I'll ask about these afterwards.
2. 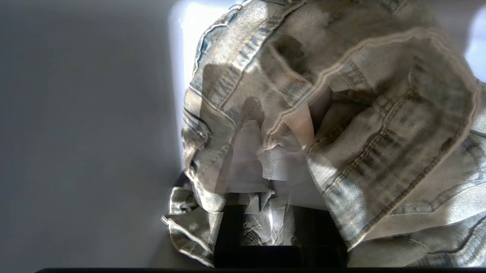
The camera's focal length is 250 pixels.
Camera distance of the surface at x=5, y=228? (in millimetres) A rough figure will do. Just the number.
102
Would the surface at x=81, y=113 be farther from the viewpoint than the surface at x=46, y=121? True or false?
True.
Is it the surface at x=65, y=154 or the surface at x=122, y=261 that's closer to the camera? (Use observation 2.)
surface at x=65, y=154
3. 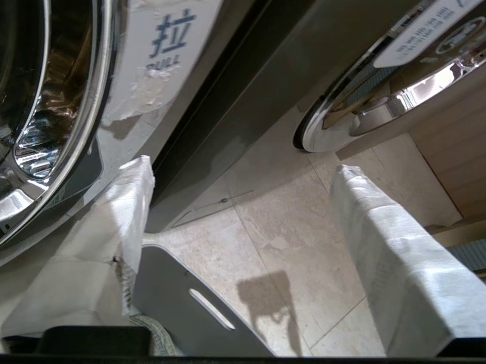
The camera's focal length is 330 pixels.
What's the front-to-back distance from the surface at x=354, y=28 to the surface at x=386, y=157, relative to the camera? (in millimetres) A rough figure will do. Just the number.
1062
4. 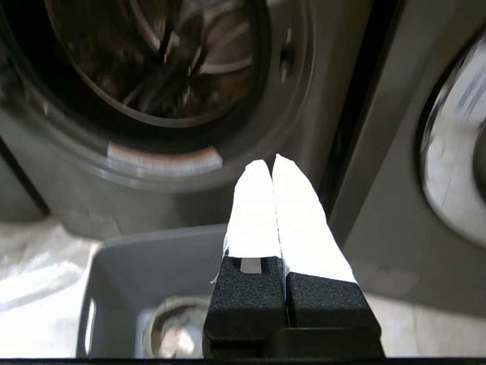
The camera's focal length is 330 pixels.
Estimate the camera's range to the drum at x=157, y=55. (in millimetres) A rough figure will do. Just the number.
1003
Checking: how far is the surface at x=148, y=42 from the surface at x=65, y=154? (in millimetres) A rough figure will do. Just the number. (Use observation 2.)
105
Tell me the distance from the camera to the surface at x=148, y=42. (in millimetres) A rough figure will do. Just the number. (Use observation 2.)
189
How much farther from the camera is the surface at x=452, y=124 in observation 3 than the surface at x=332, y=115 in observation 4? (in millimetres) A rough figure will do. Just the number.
769
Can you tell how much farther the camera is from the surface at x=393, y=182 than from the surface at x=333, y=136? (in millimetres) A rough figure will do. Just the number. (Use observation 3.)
760
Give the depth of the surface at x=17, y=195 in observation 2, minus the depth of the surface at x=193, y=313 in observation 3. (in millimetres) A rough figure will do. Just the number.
-345
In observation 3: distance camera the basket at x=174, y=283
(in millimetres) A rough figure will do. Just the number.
434
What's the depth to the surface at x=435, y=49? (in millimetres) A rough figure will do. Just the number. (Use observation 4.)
373
